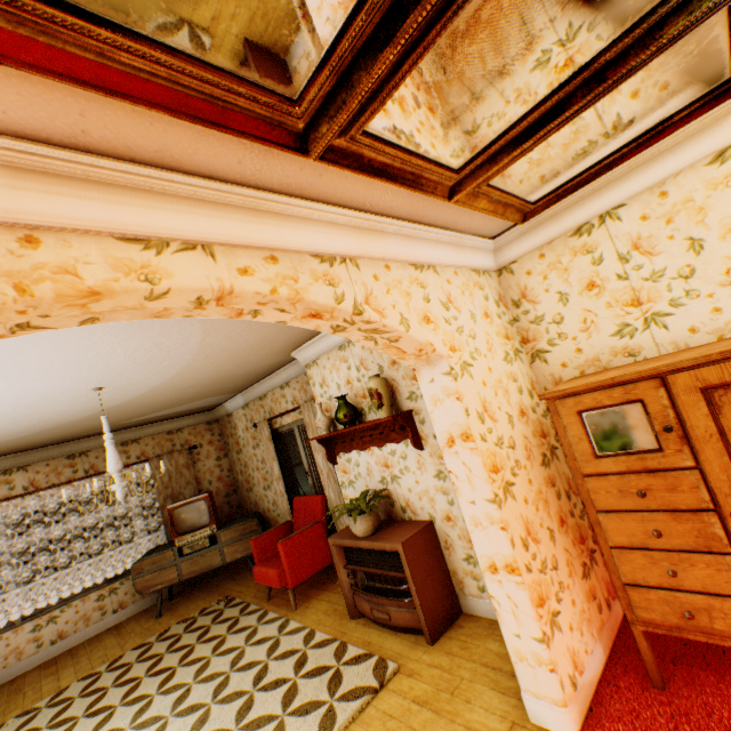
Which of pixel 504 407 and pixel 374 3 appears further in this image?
pixel 504 407

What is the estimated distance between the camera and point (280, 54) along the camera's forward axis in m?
1.06

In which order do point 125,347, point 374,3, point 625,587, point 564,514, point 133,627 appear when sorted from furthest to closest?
point 133,627, point 125,347, point 564,514, point 625,587, point 374,3

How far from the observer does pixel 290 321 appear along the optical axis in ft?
6.38

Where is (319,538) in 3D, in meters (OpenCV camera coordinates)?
(-0.64, 2.40, 5.07)

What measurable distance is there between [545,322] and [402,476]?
2098 mm

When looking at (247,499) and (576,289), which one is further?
(247,499)

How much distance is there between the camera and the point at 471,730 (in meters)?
2.34

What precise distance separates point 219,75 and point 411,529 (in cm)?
364

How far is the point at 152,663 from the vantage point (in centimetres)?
443

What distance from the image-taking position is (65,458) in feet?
21.0

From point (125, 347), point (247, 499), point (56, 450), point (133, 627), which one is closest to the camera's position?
point (125, 347)

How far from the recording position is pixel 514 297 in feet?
10.3

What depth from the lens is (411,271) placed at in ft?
7.88

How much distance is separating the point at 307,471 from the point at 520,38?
5732 mm

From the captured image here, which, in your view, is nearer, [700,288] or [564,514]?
[700,288]

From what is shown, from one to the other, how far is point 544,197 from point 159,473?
7.71 meters

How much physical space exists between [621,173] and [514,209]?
69 cm

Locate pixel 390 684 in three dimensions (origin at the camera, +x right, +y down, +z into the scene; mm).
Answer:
(197, 2561, 2932)

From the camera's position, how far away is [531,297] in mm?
3043

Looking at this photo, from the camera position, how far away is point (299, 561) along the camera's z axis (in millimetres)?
4801

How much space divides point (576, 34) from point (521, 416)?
2.19 m

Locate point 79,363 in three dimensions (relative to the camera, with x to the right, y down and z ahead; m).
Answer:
(-2.35, -0.01, 3.00)
